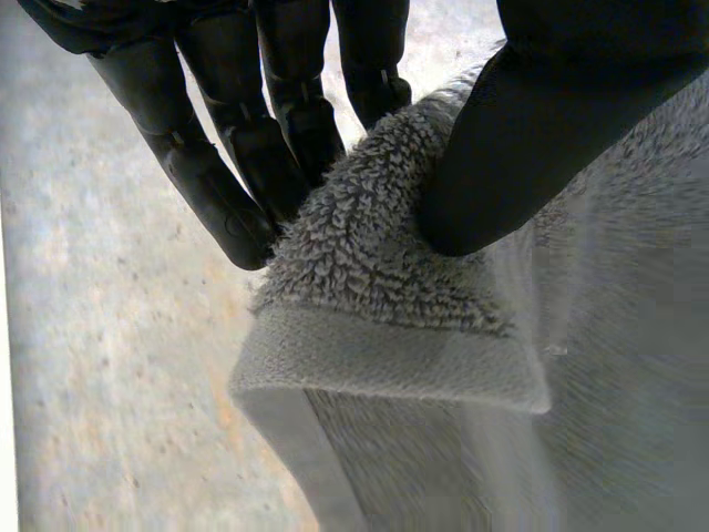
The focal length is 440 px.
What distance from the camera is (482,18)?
1.308 meters
